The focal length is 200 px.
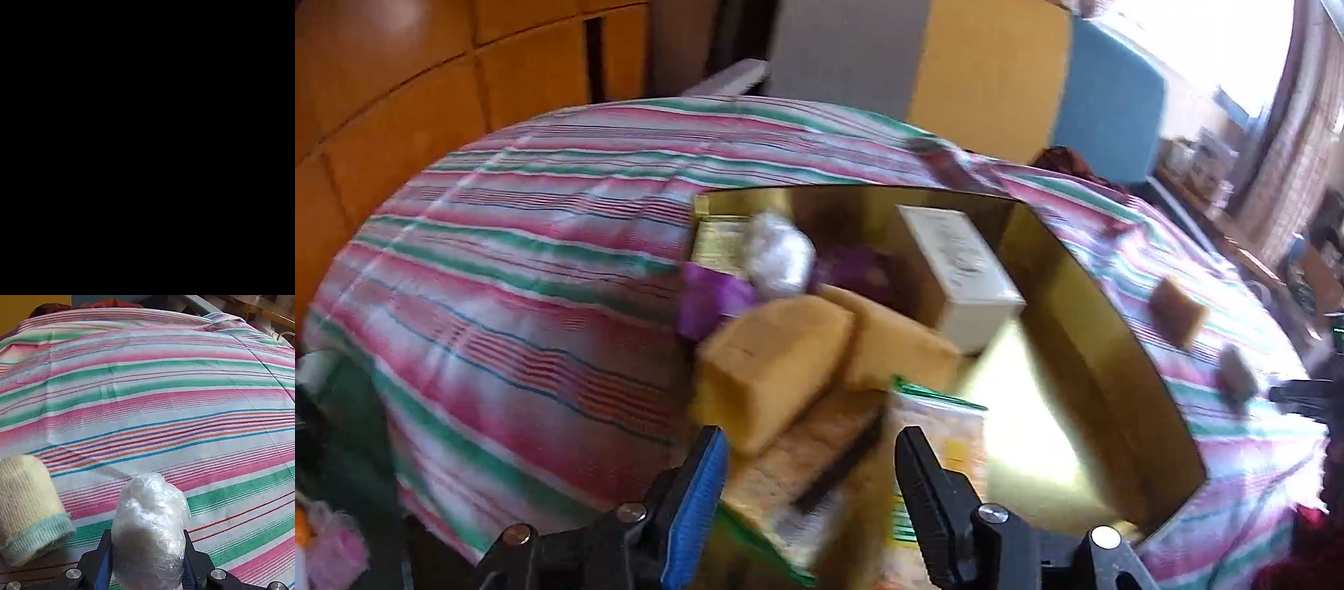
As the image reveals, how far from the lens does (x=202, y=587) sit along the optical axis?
0.209 feet

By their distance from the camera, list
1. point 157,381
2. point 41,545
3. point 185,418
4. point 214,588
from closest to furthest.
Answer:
point 214,588 < point 41,545 < point 185,418 < point 157,381

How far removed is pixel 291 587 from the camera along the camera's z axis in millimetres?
107

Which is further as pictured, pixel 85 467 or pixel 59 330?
pixel 59 330

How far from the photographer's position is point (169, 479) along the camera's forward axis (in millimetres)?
161

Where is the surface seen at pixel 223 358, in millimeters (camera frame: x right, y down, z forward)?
(118, -136, 287)

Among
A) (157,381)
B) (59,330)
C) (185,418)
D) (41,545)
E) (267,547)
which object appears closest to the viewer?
(41,545)

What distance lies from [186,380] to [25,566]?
25.0 cm

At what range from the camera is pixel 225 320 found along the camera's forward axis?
43.4 centimetres

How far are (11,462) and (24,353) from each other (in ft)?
0.789

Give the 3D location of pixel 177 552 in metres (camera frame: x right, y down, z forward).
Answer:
(0.014, 0.050, 0.084)

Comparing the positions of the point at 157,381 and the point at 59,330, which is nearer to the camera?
the point at 157,381

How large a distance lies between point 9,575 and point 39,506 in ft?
0.228

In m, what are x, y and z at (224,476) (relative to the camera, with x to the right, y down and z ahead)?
(0.067, 0.028, 0.166)

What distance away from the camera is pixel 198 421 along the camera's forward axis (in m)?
0.201

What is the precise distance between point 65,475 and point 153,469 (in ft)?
0.243

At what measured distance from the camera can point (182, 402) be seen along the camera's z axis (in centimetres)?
21.6

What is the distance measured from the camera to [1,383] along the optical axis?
0.229m

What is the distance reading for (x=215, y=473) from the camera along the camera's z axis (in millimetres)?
168

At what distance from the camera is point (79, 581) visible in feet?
0.206

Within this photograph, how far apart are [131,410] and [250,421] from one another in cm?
13.0

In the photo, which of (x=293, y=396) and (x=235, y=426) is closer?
(x=235, y=426)
